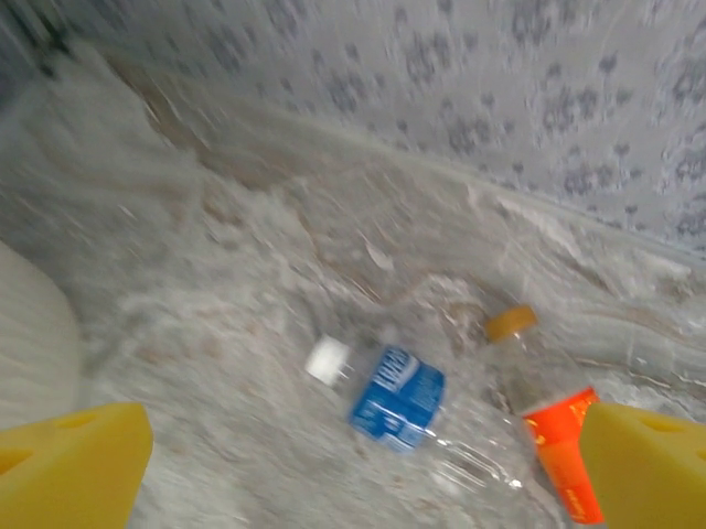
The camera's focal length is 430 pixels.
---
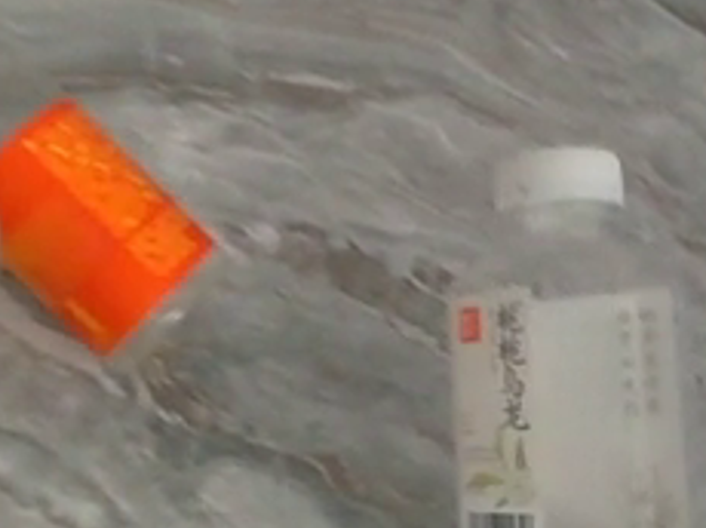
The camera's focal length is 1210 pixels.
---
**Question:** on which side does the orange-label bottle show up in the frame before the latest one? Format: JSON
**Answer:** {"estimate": "right"}

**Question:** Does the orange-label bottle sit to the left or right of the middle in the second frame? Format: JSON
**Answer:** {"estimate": "left"}

